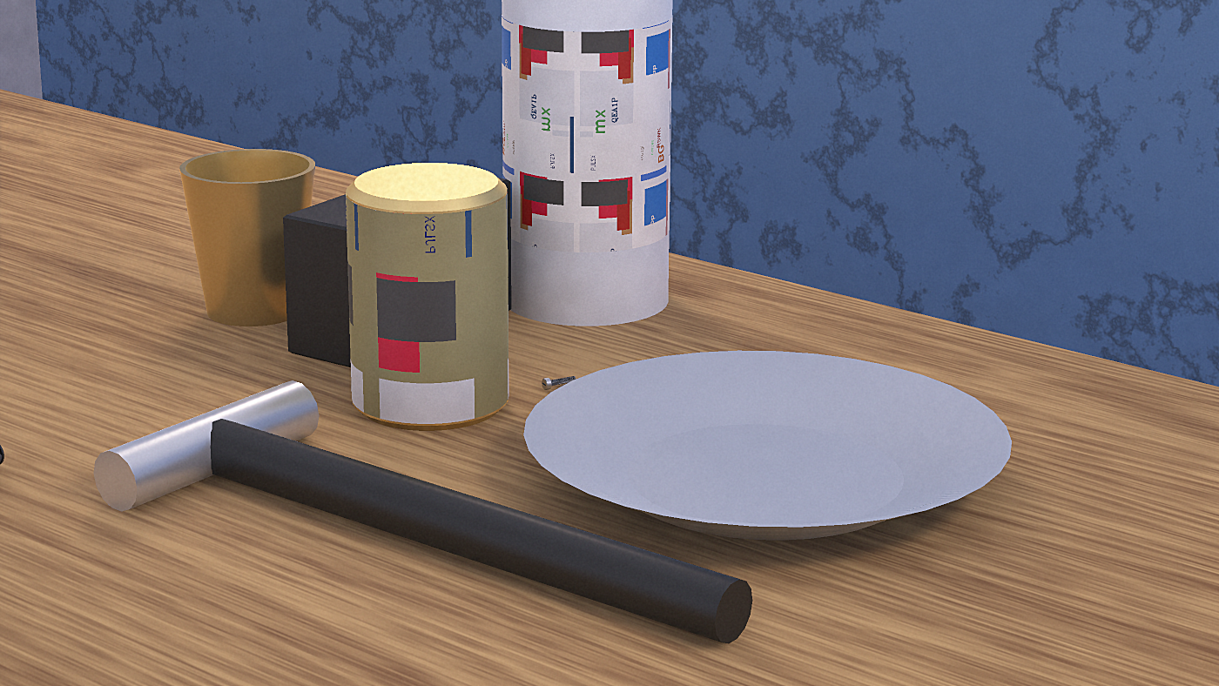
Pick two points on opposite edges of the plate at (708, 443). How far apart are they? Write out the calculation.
Real span: about 20.7 cm
Edge pixels: (525, 438), (1010, 452)
Apparent span = sqrt((1010 - 525)^2 + (452 - 438)^2) = 485 px
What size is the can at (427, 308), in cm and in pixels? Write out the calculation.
Real span: about 12.5 cm
Edge pixels: (426, 163), (428, 430)
Apparent span = sqrt((428 - 426)^2 + (430 - 163)^2) = 267 px
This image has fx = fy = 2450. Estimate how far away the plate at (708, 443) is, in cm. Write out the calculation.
Distance from the camera = focal length * real span / apparent span = 2450 * 20.7 / 485 = 104.6 cm
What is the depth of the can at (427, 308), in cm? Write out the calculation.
Distance from the camera = focal length * real span / apparent span = 2450 * 12.5 / 267 = 114.7 cm
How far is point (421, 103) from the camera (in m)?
1.735
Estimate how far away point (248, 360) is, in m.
1.221
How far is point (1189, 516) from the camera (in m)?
1.042
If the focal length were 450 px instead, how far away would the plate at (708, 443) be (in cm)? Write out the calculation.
Distance from the camera = focal length * real span / apparent span = 450 * 20.7 / 485 = 19.2 cm
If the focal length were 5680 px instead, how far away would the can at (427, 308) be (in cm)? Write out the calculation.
Distance from the camera = focal length * real span / apparent span = 5680 * 12.5 / 267 = 265.9 cm
